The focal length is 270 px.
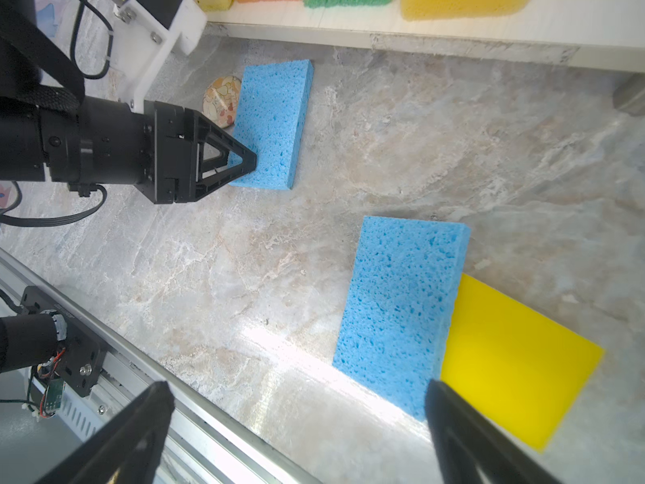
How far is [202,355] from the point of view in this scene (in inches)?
11.11

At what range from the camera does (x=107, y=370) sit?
321 millimetres

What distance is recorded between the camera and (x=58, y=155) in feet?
0.518

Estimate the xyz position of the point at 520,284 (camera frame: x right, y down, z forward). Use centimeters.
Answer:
(14.1, 2.9, 21.0)

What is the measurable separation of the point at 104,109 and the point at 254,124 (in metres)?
0.133

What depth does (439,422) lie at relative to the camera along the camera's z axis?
0.089 m

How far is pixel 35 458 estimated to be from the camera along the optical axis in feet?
1.110

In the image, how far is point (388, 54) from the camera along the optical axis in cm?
25.5

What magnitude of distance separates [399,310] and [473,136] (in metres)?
0.144

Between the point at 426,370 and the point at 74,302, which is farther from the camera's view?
the point at 74,302

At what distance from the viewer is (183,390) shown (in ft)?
0.935

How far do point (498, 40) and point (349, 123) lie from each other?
0.120 m

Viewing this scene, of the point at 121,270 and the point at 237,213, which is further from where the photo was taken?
the point at 121,270

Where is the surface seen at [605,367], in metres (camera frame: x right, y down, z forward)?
(0.181, 0.075, 0.193)

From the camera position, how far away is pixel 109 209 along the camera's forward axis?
350 mm

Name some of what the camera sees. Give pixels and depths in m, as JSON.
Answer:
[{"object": "round cartoon badge", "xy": [220, 98], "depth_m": 0.302}, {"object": "bright yellow sponge", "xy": [518, 360], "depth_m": 0.183}]

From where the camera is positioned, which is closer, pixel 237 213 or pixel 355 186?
pixel 355 186

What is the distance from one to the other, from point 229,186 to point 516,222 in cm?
26.4
